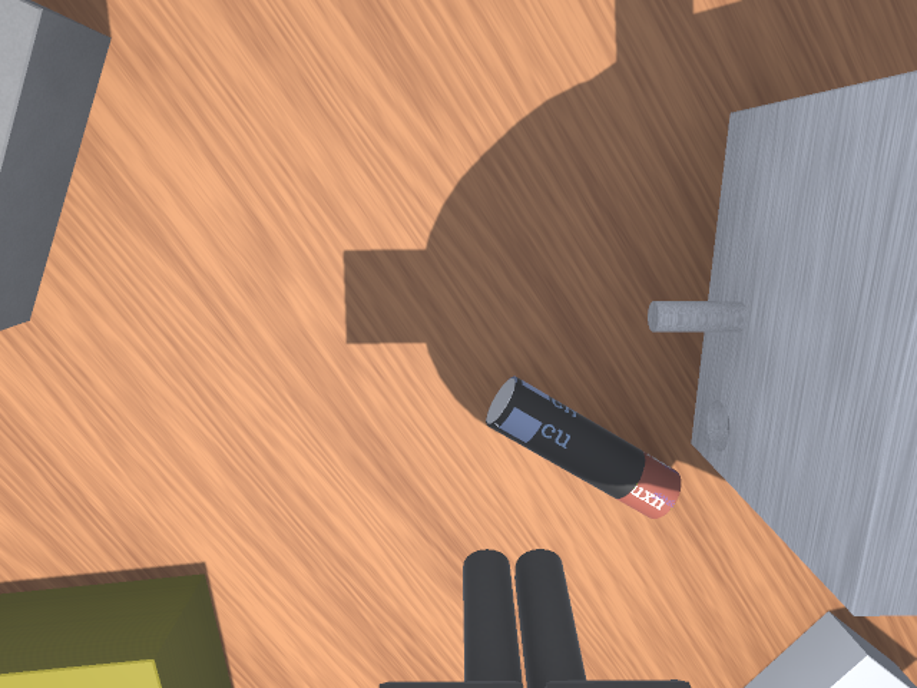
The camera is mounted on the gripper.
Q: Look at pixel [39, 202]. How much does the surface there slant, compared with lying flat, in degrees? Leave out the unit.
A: 90
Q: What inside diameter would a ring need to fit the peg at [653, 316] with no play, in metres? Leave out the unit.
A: 0.01
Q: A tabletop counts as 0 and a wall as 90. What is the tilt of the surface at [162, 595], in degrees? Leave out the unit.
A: 90
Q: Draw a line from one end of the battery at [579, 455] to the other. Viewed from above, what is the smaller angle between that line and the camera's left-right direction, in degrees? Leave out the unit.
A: 32
